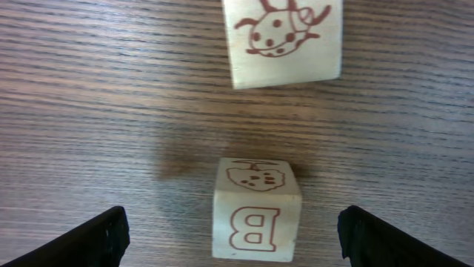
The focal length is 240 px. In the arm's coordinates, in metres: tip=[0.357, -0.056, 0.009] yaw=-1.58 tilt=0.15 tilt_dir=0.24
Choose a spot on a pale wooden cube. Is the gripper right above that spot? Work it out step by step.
Pale wooden cube: at (257, 193)
Going straight down, the gripper lands at: (235, 219)
Gap right in the image ≈ 0.008 m
Gap up in the image ≈ 0.017 m
Image right, in the arm's axes = (cos(yaw), sin(yaw)) = (cos(-1.58), sin(-1.58)) = (-0.009, -1.000)
Image up, in the arm's axes = (-sin(yaw), cos(yaw)) = (1.000, -0.009)
Move = gap right × image right + gap up × image up = 0.008 × (-0.009, -1.000) + 0.017 × (1.000, -0.009) = (0.017, -0.008) m
Goal = tip + move = (0.357, -0.056) + (0.017, -0.008) = (0.374, -0.064) m
Distance to move = √(0.017² + (-0.008)²) = 0.019 m
Lined up (within 0.02 m)? 0.019 < 0.02, so yes
